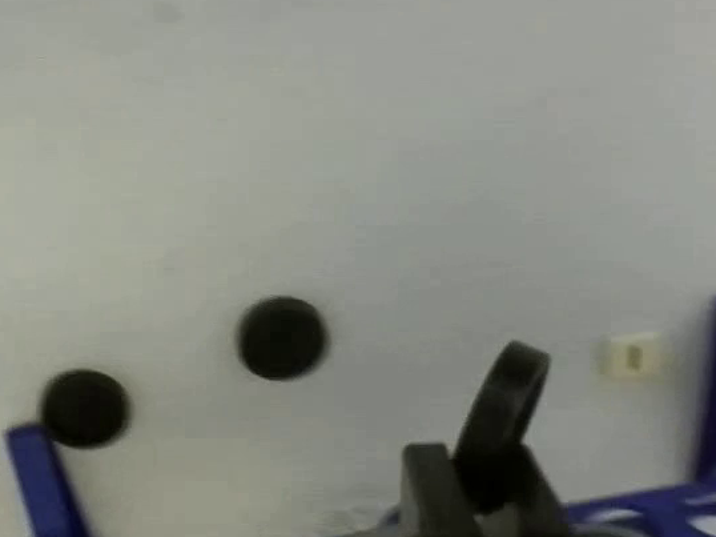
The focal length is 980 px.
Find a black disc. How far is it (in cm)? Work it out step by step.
Pixel: (87, 407)
Opposite edges: (40, 409), (129, 409)
Size in the image = 129 - 40 = 89 px
True size: about 3.1 cm
Distance from the camera = focal length * true size / size in the image = 980 * 3.1 / 89 = 34.1 cm
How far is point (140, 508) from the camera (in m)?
0.388
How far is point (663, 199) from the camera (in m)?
0.321
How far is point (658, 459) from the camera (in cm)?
39.8
